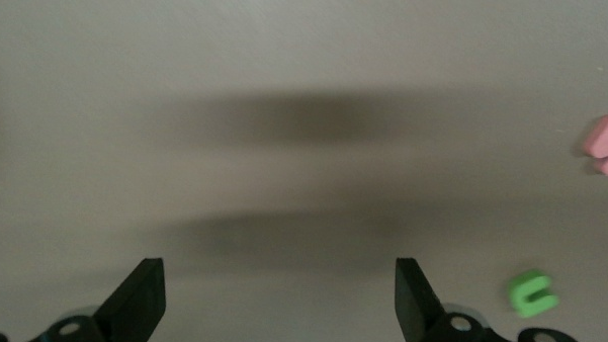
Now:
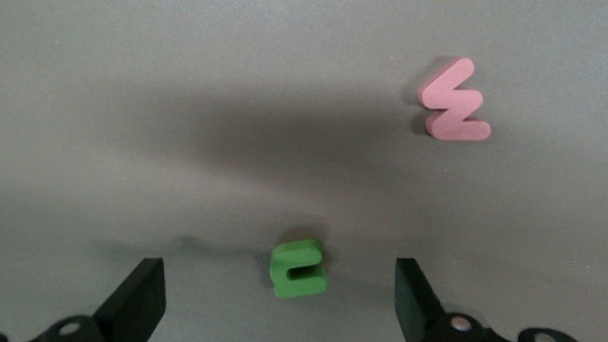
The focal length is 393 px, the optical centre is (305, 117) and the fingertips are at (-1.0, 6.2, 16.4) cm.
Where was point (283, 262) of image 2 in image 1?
[519, 292]
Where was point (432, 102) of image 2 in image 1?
[601, 153]
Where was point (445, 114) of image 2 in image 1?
out of view
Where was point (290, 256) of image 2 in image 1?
[523, 286]
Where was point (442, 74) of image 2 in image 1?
[601, 132]
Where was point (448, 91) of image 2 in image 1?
out of view
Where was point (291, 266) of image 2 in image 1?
[525, 294]
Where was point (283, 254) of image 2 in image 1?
[517, 286]
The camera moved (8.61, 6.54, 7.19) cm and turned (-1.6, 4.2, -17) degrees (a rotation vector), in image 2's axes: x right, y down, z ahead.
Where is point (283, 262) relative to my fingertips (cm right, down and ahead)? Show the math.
Same point in image 1: (519, 292)
Lens distortion: small
Corrected for the turn = (519, 292) rotated by (1.6, -4.2, 17) degrees = (426, 322)
Shift in x = 426 - 283 = 143 px
Pixels from centre = 426 - 305 = 121 px
Depth = (focal length * move right - pixels from centre * move ahead) / shift = (393 * 8.61 - 121 * 7.19) / 143 = (3383.73 - 869.99) / 143 = 2513.74 / 143 = 17.6 cm
Right of the camera = (x - centre x) * depth / focal length = (283 - 305) * 17.6 / 393 = -1.0 cm
Down from the camera = (y - centre y) * depth / focal length = (262 - 117) * 17.6 / 393 = 6.5 cm
From the fingertips = (right, down, depth) - fingertips = (-1.0, 6.5, 17.6) - (-1.0, 6.2, 16.4) = (0.0, 0.3, 1.2) cm
Between the fingers? maybe
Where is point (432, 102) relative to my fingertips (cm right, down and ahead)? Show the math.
Same point in image 1: (601, 153)
Lens distortion: small
Corrected for the turn = (601, 153) rotated by (1.6, -4.2, 17) degrees = (537, 217)
Shift in y = 217 - 102 = 115 px
Pixels from centre = 217 - 117 = 100 px
Depth = (focal length * move down - pixels from centre * move ahead) / shift = (393 * 6.54 - 100 * 7.19) / 115 = (2570.22 - 719) / 115 = 1851.22 / 115 = 16.1 cm
Right of the camera = (x - centre x) * depth / focal length = (432 - 305) * 16.1 / 393 = 5.2 cm
Down from the camera = (y - centre y) * depth / focal length = (102 - 117) * 16.1 / 393 = -0.6 cm
From the fingertips = (right, down, depth) - fingertips = (5.2, -0.6, 16.1) - (-1.0, 6.2, 16.4) = (6.2, -6.8, -0.3) cm
Between the fingers? no
